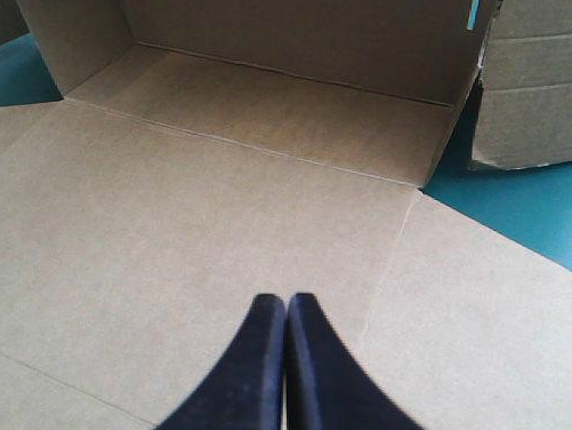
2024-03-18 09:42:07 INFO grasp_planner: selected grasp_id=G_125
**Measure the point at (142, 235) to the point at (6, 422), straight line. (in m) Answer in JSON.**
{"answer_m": 0.117}

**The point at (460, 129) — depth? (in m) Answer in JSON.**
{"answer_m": 0.394}

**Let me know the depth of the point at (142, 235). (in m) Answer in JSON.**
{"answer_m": 0.334}

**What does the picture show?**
It shows an opened-out brown cardboard box on a teal surface, with dark gripper fingers at the bottom edge.

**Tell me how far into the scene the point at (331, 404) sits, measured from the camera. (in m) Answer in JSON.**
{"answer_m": 0.079}

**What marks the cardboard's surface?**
Straight fold creases

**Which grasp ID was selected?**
G_125

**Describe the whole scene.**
Plain brown cardboard with fold lines fills most of the view, with upright panels at the back and a flap at the right. A teal surface shows around its edges. Two dark gripper fingers point up from the bottom, and nothing is lying on the cardboard in front of them.

